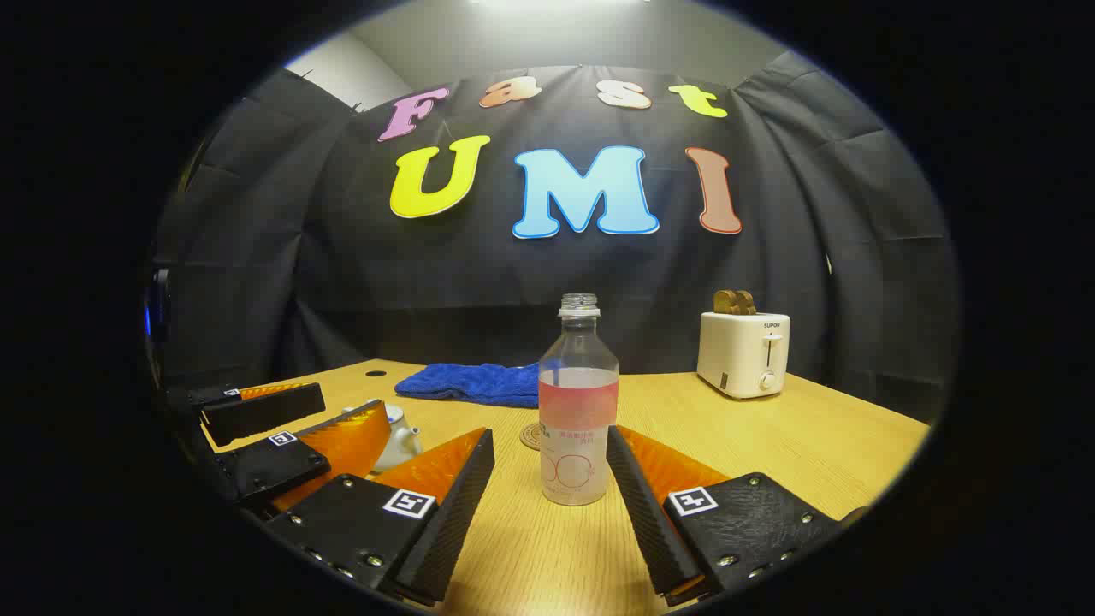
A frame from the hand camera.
Do you know how wide the uncapped bottle near (x=578, y=410) is?
The uncapped bottle near (x=578, y=410) is approximately 0.052 metres in width.
For this image, determine the depth of the uncapped bottle near (x=578, y=410).
The distance between the lens and the uncapped bottle near (x=578, y=410) is 0.161 metres.
